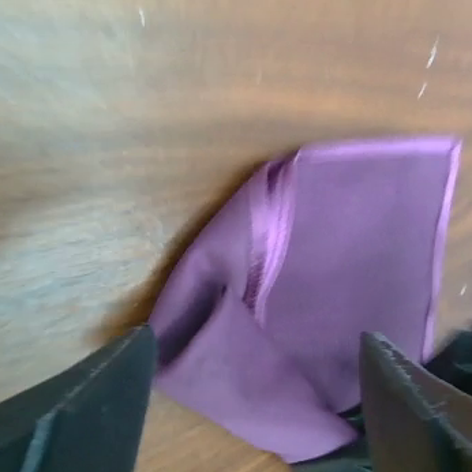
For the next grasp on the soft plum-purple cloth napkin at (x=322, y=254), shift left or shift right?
right
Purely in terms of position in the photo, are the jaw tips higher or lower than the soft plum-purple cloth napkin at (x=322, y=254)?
lower
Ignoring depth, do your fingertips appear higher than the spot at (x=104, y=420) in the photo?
yes
